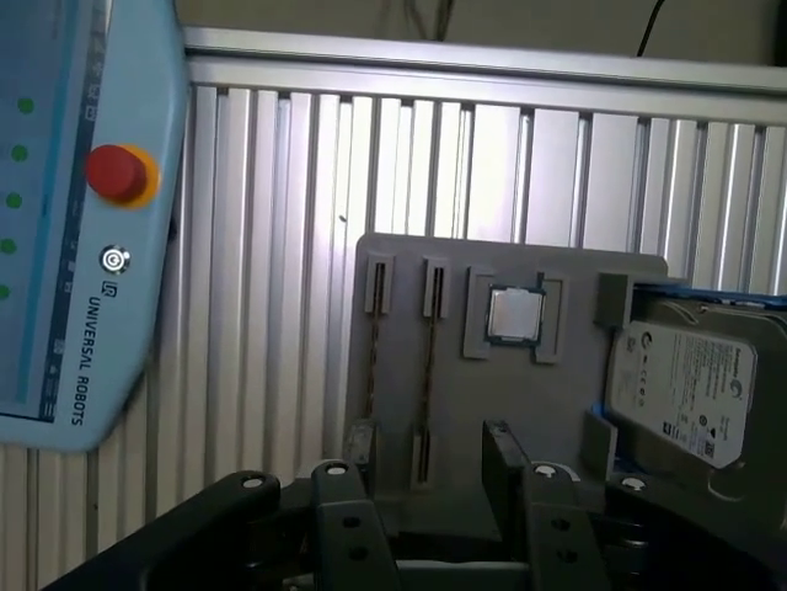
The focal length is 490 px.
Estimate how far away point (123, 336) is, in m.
0.287
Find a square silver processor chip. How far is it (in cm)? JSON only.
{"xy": [514, 307], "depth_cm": 30.6}
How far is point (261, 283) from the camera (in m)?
0.319
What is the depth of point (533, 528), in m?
0.085
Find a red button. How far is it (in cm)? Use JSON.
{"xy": [116, 171], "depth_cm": 26.1}
